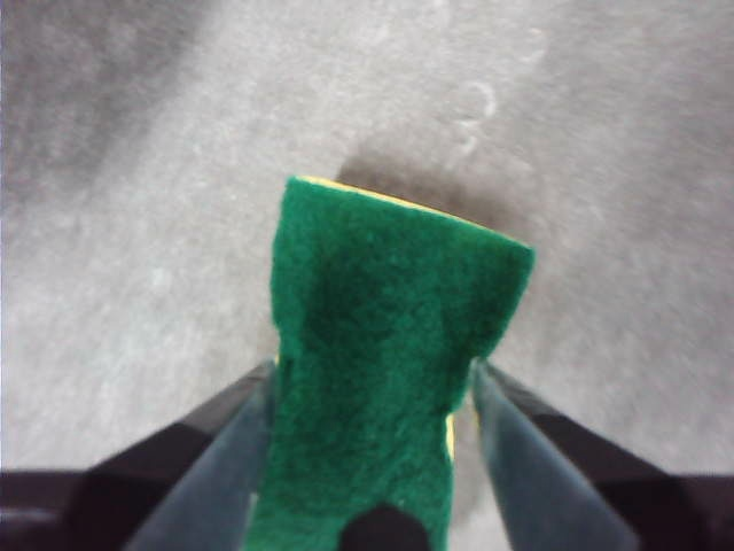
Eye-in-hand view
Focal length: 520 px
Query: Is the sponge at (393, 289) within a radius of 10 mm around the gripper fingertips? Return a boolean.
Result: False
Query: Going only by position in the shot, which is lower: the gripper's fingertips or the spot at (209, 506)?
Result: The spot at (209, 506)
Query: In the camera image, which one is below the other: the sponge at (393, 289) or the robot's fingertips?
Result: The robot's fingertips
